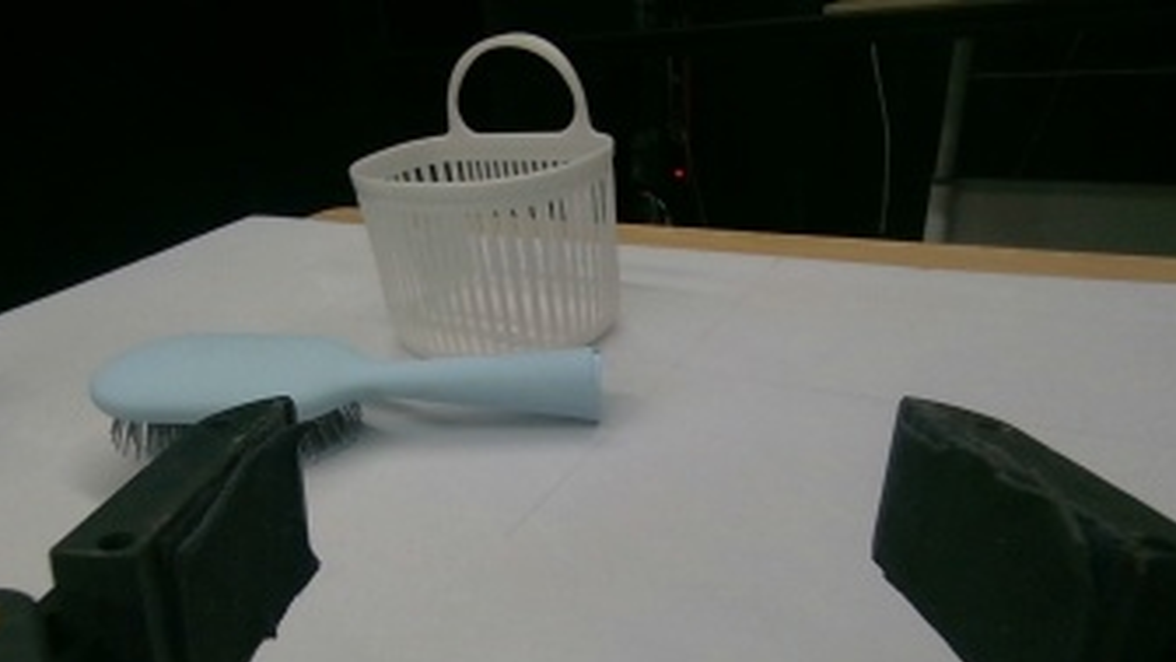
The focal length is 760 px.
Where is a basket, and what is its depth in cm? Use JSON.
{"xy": [488, 204], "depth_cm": 32.2}
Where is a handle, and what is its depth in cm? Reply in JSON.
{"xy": [540, 380], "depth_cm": 30.7}
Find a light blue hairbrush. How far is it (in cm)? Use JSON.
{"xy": [180, 376], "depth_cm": 31.5}
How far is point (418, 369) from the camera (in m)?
0.317
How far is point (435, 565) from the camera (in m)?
0.254
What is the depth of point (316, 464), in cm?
32.0
